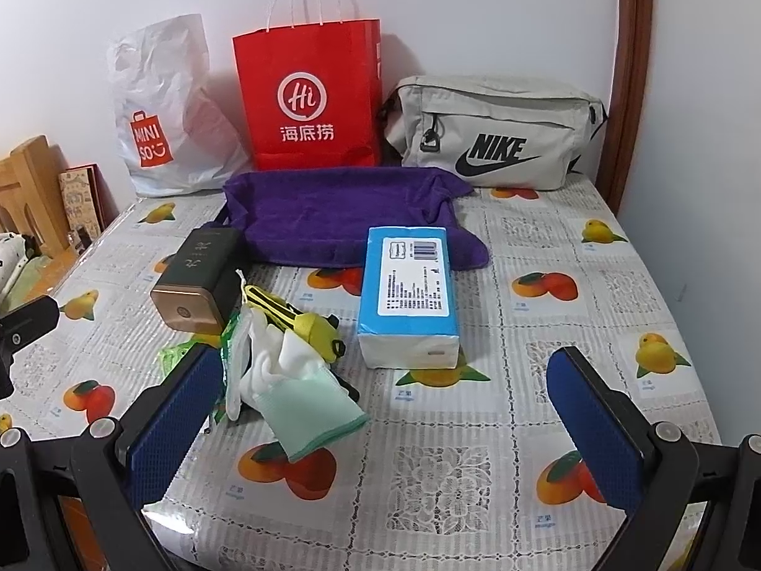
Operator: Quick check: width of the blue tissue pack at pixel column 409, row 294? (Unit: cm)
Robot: 8.7 centimetres
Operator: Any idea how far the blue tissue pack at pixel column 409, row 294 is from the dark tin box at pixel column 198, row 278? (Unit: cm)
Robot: 22.2 centimetres
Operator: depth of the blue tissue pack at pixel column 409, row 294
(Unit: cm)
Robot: 35.5 centimetres
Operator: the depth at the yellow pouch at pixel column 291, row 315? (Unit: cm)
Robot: 31.2 centimetres
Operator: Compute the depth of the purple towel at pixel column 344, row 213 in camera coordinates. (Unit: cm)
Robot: 57.3 centimetres
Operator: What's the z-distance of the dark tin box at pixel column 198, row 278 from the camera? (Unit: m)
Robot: 0.372 metres
